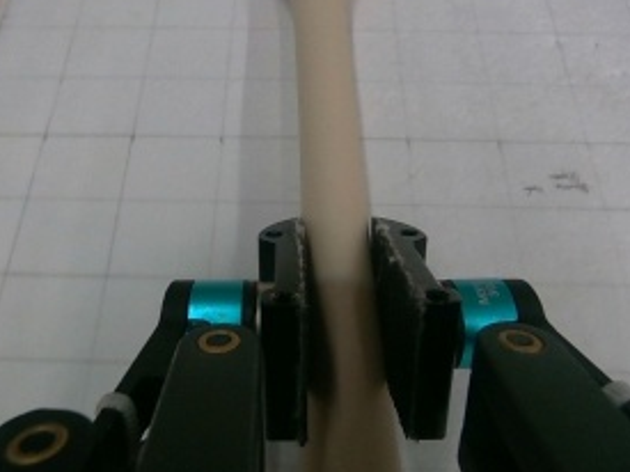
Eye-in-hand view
Which sits closer to the camera, the spatula handle located at (328, 166) or point (534, 404), in this frame? Answer: Point (534, 404).
I want to know how far point (502, 30) is from the camera. Answer: 15.1 cm.
Give me the depth of point (264, 65). Answer: 14.1 cm.
Less than 20 cm between the lens and point (580, 65)? Reply YES or NO. Answer: YES.
what is distance of point (342, 422) to the camera Answer: 7.7 cm.
Estimate depth: point (44, 269). Answer: 11.2 cm.
Estimate the true distance between point (534, 404) and the spatula handle located at (328, 166). Answer: 5.9 cm.
